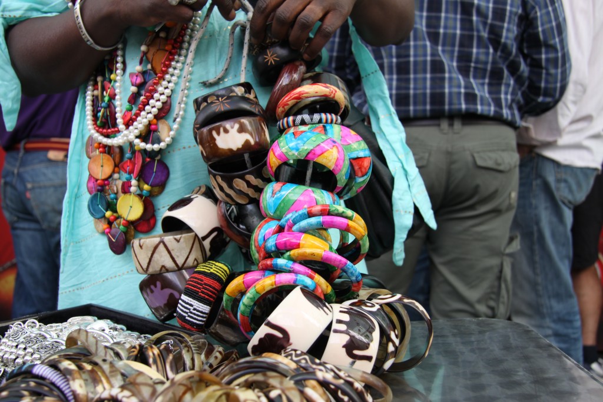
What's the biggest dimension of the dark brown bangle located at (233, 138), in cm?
7.2
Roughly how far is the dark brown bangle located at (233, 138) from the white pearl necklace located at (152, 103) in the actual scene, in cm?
15.3
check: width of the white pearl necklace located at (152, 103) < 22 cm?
Yes
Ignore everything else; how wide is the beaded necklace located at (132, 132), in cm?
10.4
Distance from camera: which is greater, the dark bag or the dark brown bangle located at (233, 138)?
dark bag
